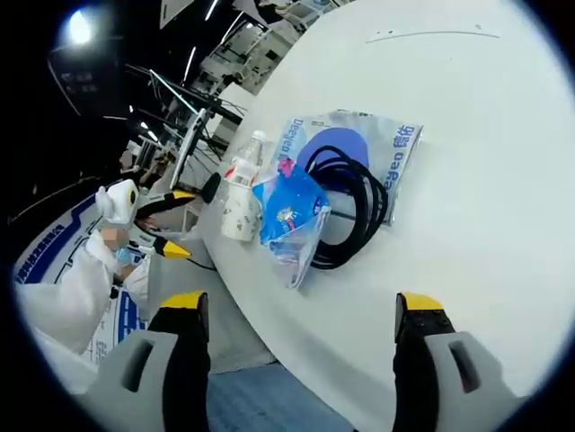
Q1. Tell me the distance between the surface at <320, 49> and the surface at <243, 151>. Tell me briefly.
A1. ~397 millimeters

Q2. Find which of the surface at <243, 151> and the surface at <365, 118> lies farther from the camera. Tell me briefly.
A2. It would be the surface at <243, 151>.

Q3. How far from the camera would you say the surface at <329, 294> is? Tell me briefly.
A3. About 179 millimeters from the camera.

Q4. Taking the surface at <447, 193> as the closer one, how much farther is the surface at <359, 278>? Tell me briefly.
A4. The gap is 38 millimeters.

